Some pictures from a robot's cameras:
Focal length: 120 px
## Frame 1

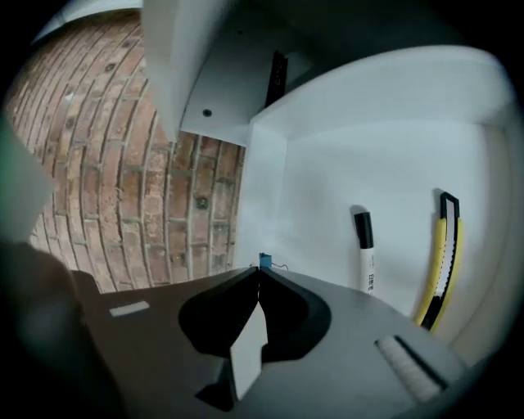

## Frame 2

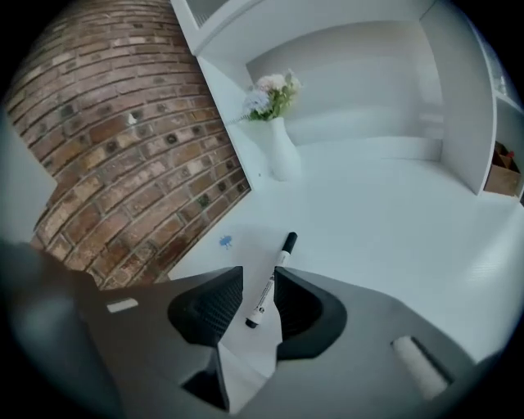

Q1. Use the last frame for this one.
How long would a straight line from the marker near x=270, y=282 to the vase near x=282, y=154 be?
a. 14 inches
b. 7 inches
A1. a

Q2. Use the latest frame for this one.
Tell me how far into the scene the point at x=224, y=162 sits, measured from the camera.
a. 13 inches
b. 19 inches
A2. b

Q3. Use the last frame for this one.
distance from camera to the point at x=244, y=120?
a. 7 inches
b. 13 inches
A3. b

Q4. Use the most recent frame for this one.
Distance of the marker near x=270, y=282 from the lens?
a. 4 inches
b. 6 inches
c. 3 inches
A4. b

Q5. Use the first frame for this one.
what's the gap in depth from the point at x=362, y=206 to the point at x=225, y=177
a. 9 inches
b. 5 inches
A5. a

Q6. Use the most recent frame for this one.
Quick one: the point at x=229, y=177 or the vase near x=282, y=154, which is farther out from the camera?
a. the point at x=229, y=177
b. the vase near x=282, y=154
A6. a

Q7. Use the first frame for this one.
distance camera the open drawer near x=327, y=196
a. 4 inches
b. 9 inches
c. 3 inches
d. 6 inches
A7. d

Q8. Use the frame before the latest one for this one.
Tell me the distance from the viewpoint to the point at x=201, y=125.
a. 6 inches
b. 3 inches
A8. a

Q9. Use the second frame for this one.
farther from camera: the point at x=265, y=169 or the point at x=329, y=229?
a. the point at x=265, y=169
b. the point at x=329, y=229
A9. a

